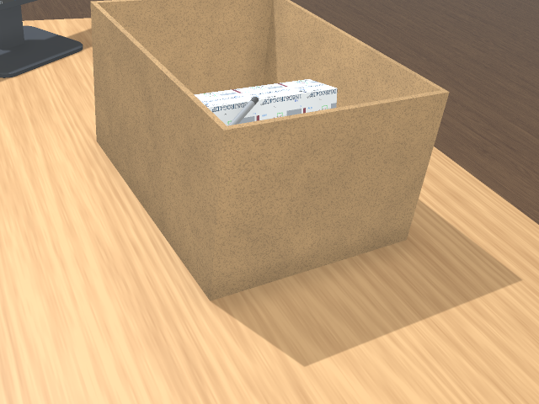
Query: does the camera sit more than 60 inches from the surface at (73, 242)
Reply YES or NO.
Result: NO
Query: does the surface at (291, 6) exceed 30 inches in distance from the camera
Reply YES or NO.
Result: YES
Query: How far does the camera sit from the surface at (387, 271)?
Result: approximately 32.0 inches
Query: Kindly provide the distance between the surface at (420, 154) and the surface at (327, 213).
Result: approximately 5.6 inches
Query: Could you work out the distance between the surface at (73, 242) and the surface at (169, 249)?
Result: approximately 4.6 inches
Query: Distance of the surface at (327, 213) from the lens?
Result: approximately 29.7 inches
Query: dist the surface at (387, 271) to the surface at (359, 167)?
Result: approximately 6.0 inches
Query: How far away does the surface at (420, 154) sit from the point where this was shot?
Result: approximately 31.0 inches
